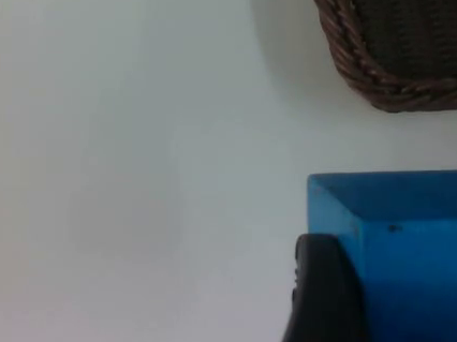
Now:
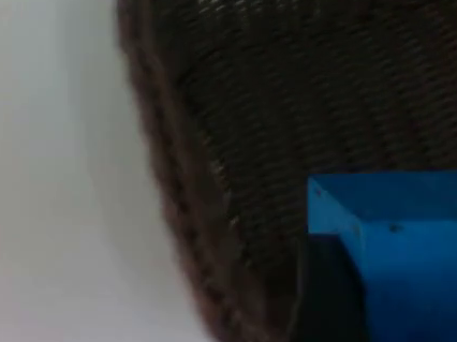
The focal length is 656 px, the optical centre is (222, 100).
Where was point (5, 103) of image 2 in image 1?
out of view
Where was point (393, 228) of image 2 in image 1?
on the gripper
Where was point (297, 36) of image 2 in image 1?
out of view
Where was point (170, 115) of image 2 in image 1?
out of view
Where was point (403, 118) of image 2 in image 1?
out of view
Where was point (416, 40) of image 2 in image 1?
out of view
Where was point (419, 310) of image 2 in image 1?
on the gripper
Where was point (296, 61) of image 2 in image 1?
out of view
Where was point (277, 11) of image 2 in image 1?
out of view
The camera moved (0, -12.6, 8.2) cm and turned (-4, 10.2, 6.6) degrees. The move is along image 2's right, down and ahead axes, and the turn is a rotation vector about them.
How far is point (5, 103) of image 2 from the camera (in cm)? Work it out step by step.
Same point in image 1: out of view, so can't triangulate
Depth by eye ~ 34.1 cm
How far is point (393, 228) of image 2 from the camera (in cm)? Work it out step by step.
Same point in image 1: it moves with the camera, so can't triangulate
Depth by eye ~ 10.1 cm
